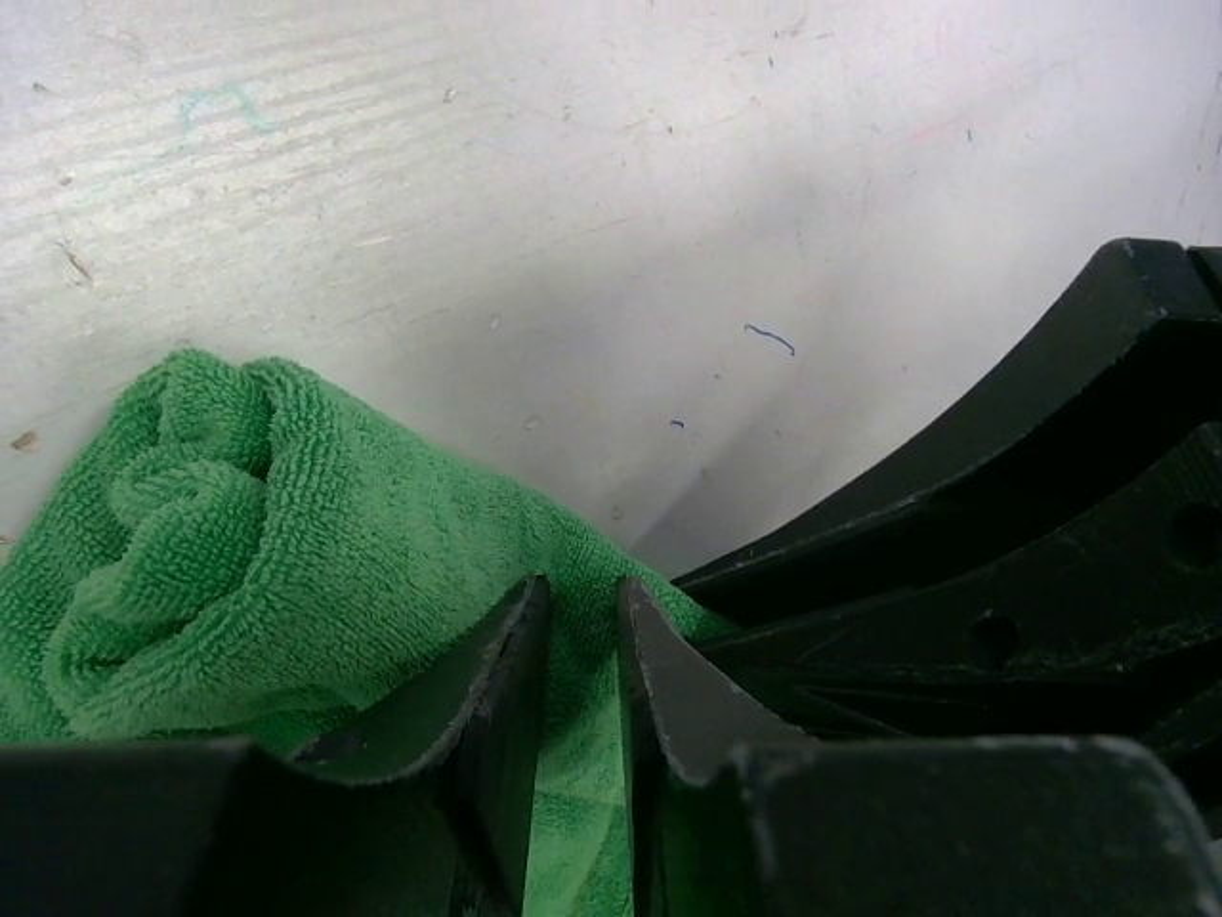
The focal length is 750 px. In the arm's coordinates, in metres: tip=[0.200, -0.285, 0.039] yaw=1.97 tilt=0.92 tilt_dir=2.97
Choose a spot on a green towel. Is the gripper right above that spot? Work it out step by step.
Green towel: pixel (256, 554)
Spot straight below the gripper: (576, 585)
Offset right in the picture ≈ -0.060 m
Offset up in the picture ≈ 0.015 m
Picture right, in the arm's axes = (cos(yaw), sin(yaw)) = (cos(1.97), sin(1.97)) = (-0.389, 0.921)
Picture up, in the arm's axes = (-sin(yaw), cos(yaw)) = (-0.921, -0.389)
Move = offset right × picture right + offset up × picture up = -0.060 × (-0.389, 0.921) + 0.015 × (-0.921, -0.389) = (0.010, -0.061) m
New position = tip + move = (0.200, -0.285) + (0.010, -0.061) = (0.210, -0.346) m
Distance to move = √(0.010² + (-0.061)²) = 0.062 m
Lined up (within 0.02 m)? 0.062 ≥ 0.02, so no
